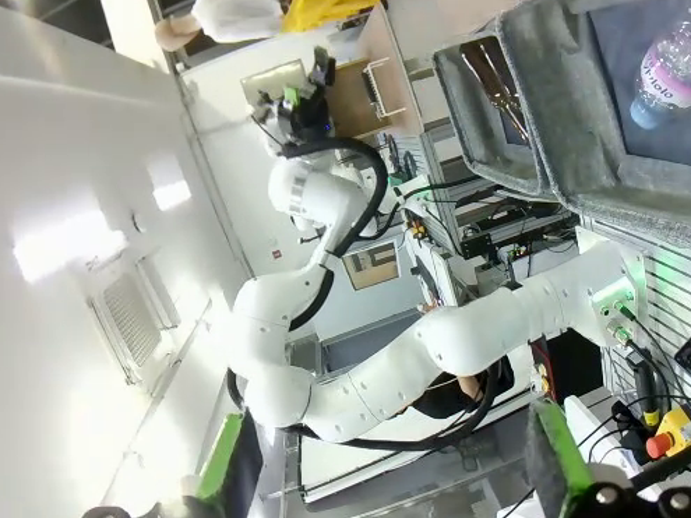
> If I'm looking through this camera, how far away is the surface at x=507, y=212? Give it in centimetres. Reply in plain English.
The surface at x=507, y=212 has a depth from the camera of 253.3 centimetres.
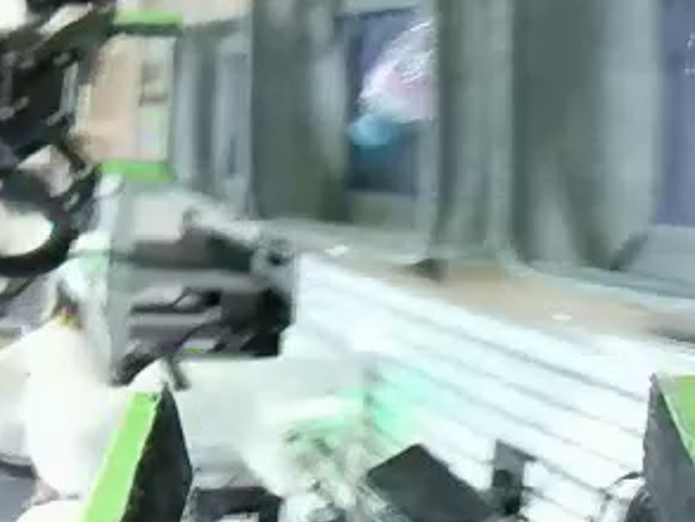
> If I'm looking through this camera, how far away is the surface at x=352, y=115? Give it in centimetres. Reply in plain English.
The surface at x=352, y=115 has a depth from the camera of 76.3 centimetres.
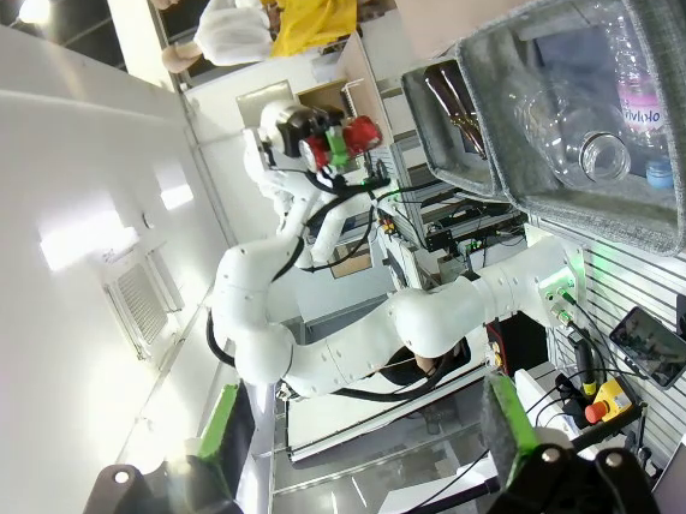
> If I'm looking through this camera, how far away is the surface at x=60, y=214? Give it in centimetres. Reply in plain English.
The surface at x=60, y=214 has a depth from the camera of 213.5 centimetres.
